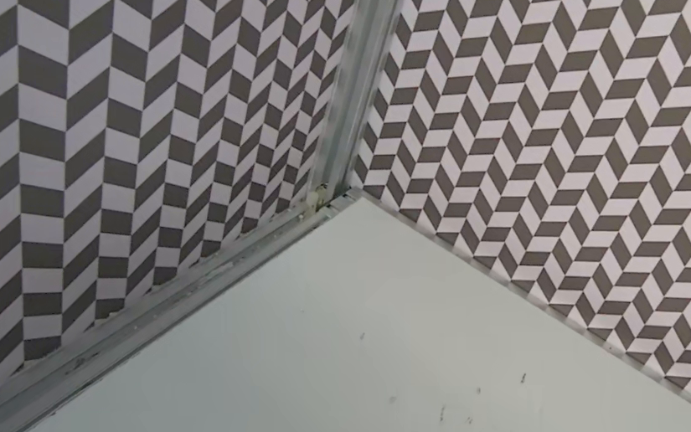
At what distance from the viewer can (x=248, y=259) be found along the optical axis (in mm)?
550

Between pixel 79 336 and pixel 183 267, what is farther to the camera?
pixel 183 267

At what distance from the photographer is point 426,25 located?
1.799 ft

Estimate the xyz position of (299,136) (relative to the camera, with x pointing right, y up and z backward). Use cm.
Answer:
(-3.7, 7.2, -59.6)

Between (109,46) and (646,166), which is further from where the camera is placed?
(646,166)

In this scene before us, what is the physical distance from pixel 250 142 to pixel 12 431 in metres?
0.247

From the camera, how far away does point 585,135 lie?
1.637ft

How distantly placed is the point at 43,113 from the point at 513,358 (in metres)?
0.384

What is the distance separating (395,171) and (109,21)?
1.099ft

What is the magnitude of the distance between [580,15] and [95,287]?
435 mm

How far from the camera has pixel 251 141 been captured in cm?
53.5

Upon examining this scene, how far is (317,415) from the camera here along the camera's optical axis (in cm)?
43.3

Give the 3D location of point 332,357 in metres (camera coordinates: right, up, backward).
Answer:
(-0.004, -0.107, -0.475)

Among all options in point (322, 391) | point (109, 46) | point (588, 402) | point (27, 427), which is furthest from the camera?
point (588, 402)

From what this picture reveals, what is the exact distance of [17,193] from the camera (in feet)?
1.243

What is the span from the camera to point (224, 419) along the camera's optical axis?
1.367ft

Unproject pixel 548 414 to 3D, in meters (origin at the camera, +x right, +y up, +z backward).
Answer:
(0.177, -0.164, -0.468)

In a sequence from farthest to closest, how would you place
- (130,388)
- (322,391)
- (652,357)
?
1. (652,357)
2. (322,391)
3. (130,388)

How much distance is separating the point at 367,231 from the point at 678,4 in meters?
0.356

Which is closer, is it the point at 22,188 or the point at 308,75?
the point at 22,188

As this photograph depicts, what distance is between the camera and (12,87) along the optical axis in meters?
0.341

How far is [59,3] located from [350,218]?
0.318m

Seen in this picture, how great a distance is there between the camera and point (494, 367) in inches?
19.54
